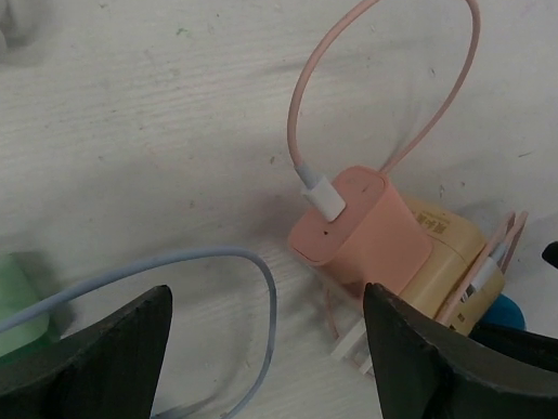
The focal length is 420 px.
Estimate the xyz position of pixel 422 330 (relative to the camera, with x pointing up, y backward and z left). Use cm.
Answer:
(-2.8, -9.6, -3.3)

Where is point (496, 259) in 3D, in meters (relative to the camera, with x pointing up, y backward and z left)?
(-0.021, -0.173, -0.091)

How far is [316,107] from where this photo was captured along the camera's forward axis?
212mm

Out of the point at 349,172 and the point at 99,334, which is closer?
the point at 99,334

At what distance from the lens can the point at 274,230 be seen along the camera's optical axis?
0.213 metres

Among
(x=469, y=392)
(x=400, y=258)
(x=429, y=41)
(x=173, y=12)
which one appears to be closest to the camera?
(x=469, y=392)

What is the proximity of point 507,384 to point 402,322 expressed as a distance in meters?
0.040

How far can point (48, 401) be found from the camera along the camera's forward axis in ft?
0.231

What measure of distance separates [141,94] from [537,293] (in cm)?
26.8

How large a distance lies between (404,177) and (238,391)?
0.145 m

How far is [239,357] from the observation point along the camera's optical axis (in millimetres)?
216

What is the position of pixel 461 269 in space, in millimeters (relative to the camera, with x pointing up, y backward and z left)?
(-24, -165, -72)

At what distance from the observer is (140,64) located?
0.186 meters

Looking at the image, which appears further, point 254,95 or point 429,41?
point 429,41

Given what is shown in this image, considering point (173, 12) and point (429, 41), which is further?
point (429, 41)

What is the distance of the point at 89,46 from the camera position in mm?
180

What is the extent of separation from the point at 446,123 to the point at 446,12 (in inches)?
2.32

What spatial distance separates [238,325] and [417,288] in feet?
0.312

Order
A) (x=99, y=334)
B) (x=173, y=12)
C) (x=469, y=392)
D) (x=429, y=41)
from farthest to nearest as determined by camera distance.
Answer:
(x=429, y=41), (x=173, y=12), (x=99, y=334), (x=469, y=392)

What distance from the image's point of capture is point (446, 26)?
226 millimetres

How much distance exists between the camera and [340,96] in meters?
0.214

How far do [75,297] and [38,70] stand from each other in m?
0.097

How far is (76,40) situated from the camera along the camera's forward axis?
0.178 m
